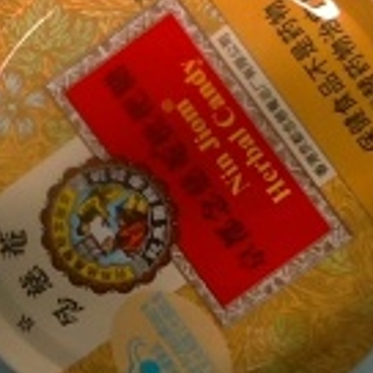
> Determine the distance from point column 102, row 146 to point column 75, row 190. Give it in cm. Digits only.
0.6
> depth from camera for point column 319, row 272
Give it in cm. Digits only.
7.7
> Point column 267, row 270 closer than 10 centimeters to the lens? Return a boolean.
true
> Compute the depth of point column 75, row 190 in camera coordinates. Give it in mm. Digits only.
74
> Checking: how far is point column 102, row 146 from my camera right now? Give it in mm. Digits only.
73
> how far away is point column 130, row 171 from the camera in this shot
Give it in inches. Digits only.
2.9
